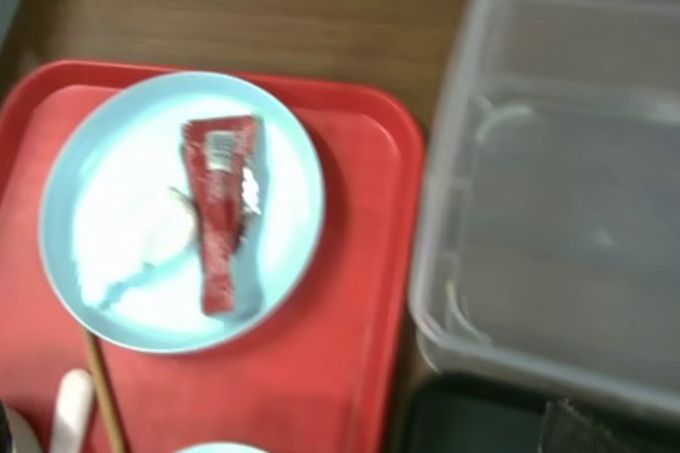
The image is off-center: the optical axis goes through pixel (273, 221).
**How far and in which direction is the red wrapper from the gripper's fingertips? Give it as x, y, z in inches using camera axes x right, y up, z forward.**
-1.4, 3.6, 10.5

